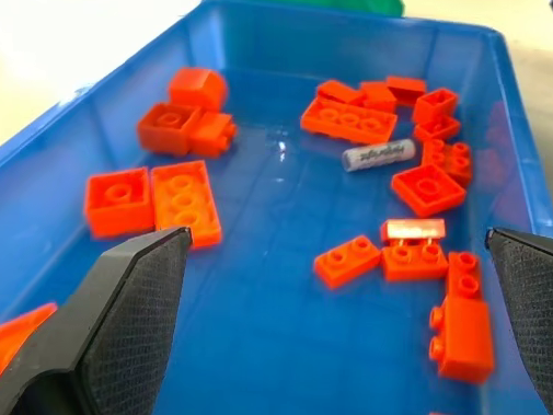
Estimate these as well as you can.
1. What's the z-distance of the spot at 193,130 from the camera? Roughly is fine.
28 centimetres.
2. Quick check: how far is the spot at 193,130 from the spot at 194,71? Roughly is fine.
6 centimetres.
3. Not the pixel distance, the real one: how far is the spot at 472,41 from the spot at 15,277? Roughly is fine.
33 centimetres.
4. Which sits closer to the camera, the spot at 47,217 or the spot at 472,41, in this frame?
The spot at 47,217.
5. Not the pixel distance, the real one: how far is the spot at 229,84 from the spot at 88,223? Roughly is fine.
17 centimetres.
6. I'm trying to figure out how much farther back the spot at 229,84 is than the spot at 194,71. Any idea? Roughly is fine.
5 centimetres.
